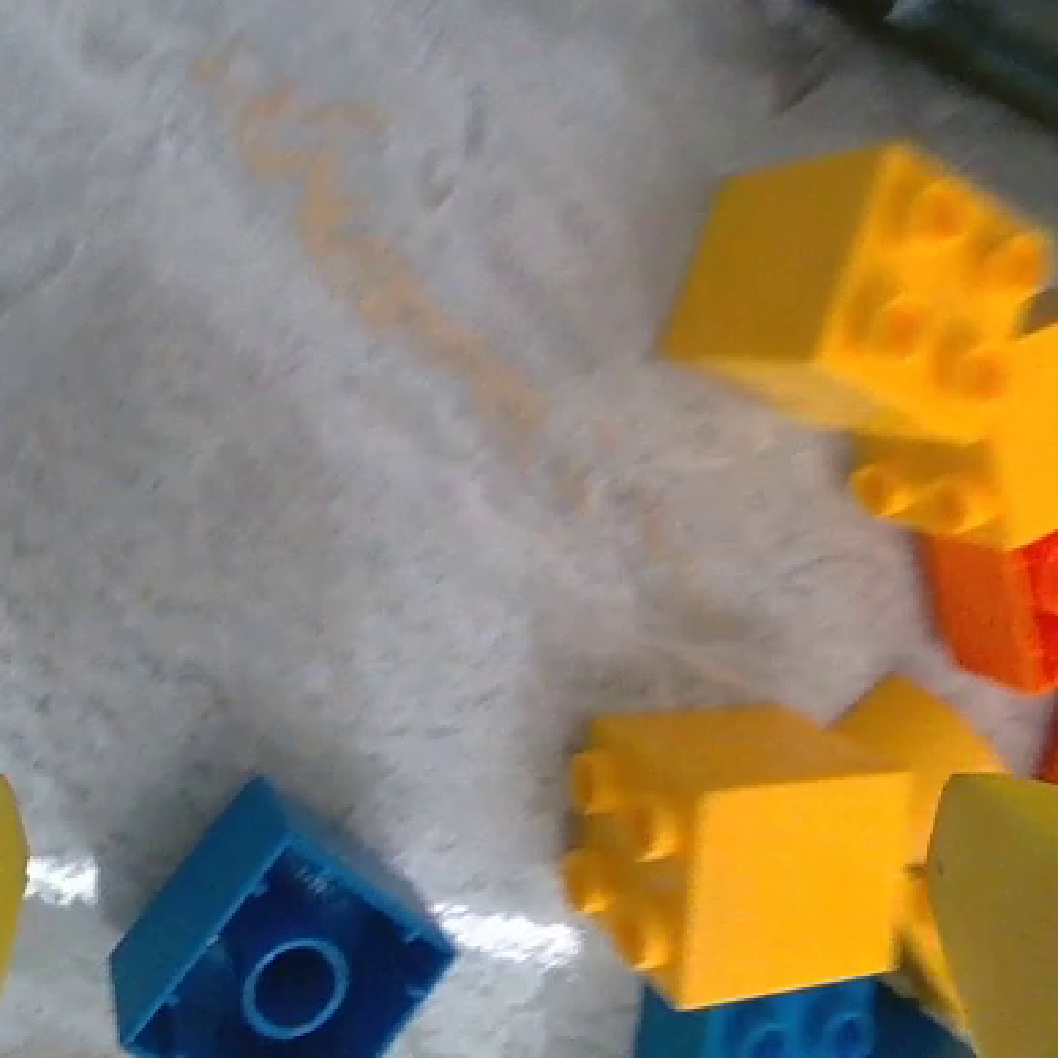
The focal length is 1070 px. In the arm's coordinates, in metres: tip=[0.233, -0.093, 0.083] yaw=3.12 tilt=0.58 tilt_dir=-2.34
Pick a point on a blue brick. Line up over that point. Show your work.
Blue brick: at (808, 1037)
Where the gripper would land: (289, 662)
Gap right in the picture ≈ 0.078 m
Gap up in the picture ≈ -0.065 m
Picture right, in the arm's axes = (cos(yaw), sin(yaw)) = (cos(3.12), sin(3.12)) = (-1.000, 0.022)
Picture up, in the arm's axes = (-sin(yaw), cos(yaw)) = (-0.022, -1.000)
Move = gap right × picture right + gap up × picture up = 0.078 × (-1.000, 0.022) + (-0.065) × (-0.022, -1.000) = (-0.077, 0.067) m
New position = tip + move = (0.233, -0.093) + (-0.077, 0.067) = (0.156, -0.026) m
Length of the move = √((-0.077)² + 0.067²) = 0.102 m
Already lined up (within 0.02 m)? 0.102 ≥ 0.02, so no
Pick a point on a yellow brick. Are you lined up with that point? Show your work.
Yellow brick: at (734, 854)
Where the gripper would land: (289, 662)
Gap right in the picture ≈ 0.055 m
Gap up in the picture ≈ -0.026 m
Picture right, in the arm's axes = (cos(yaw), sin(yaw)) = (cos(3.12), sin(3.12)) = (-1.000, 0.022)
Picture up, in the arm's axes = (-sin(yaw), cos(yaw)) = (-0.022, -1.000)
Move = gap right × picture right + gap up × picture up = 0.055 × (-1.000, 0.022) + (-0.026) × (-0.022, -1.000) = (-0.054, 0.027) m
New position = tip + move = (0.233, -0.093) + (-0.054, 0.027) = (0.179, -0.066) m
Length of the move = √((-0.054)² + 0.027²) = 0.060 m
Lined up (within 0.02 m)? 0.060 ≥ 0.02, so no
